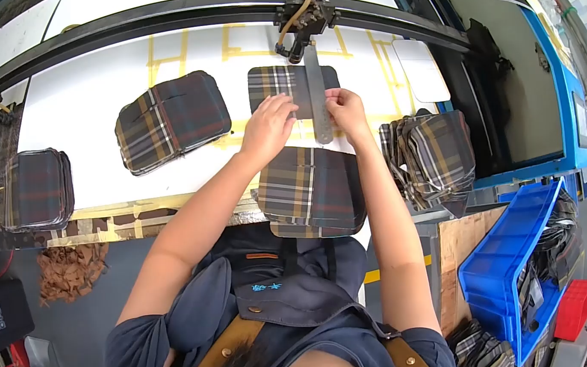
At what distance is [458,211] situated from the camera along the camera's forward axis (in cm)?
55.1

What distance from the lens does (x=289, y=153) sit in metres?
0.49

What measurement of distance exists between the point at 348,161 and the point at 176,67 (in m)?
0.41

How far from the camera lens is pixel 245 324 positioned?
9.41 inches

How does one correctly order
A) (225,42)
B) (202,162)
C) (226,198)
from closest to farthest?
(226,198) → (202,162) → (225,42)

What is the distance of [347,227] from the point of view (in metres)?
0.50

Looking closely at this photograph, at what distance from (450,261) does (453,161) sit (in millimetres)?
282

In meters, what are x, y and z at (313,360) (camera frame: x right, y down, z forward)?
(0.024, 0.186, 0.232)

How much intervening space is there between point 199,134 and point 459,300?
76.0 centimetres

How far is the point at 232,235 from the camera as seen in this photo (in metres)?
0.61

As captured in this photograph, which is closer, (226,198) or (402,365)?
(402,365)

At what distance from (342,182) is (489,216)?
53.2cm

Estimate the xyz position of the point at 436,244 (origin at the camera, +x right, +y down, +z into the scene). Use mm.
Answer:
(371, 153, 597)

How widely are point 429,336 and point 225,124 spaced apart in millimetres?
467

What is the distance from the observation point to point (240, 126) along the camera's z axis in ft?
1.59

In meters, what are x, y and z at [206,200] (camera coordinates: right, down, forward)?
(-0.136, 0.025, 0.394)

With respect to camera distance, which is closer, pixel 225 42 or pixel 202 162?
pixel 202 162

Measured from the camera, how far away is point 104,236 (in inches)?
15.37

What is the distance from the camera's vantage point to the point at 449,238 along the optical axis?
590mm

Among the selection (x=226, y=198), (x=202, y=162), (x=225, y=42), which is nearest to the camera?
(x=226, y=198)

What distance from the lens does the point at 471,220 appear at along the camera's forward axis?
615 millimetres

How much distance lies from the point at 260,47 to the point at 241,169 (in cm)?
29.5

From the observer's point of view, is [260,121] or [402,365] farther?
[260,121]
